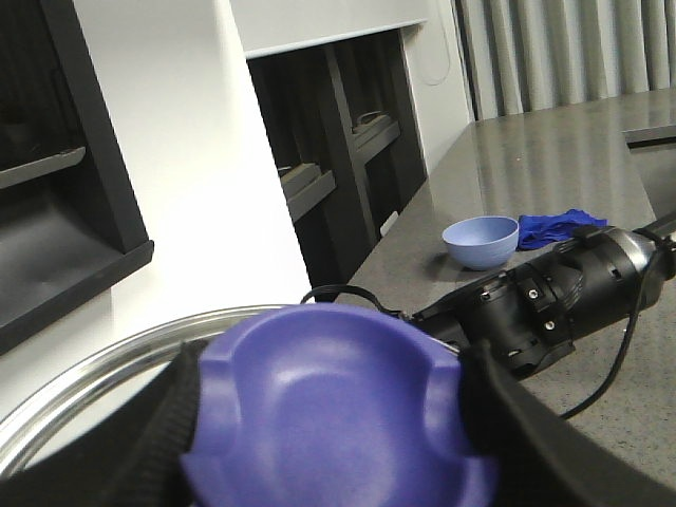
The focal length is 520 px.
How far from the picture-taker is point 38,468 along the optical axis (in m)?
0.064

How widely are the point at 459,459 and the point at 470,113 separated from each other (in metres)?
2.567

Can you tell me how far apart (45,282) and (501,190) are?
1.205 metres

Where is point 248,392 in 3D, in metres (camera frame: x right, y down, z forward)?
(-0.017, 0.030, 0.098)

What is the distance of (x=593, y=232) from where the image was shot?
0.328 m

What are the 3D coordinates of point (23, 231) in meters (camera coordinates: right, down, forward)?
(-0.276, 0.001, 0.457)

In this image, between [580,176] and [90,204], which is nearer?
[90,204]

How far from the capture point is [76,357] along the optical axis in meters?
0.517

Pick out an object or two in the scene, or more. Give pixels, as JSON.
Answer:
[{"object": "light blue bowl", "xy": [481, 241]}]

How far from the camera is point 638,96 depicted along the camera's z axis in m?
2.125

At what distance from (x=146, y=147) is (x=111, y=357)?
0.438 metres

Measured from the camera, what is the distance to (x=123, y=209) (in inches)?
19.53

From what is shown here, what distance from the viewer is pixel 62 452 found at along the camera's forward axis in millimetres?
67

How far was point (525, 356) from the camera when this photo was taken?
0.311 m

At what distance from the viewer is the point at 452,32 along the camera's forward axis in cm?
237.4

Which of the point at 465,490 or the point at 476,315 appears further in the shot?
the point at 476,315

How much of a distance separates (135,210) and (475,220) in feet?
2.345

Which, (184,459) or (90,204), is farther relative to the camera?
(90,204)
